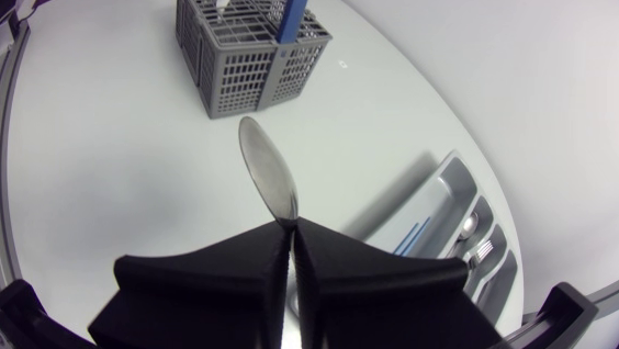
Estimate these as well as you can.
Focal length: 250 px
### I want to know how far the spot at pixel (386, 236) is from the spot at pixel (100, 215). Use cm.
35.1 centimetres

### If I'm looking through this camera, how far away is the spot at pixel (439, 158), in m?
0.446 metres

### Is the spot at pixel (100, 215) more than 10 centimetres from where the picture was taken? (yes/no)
Yes

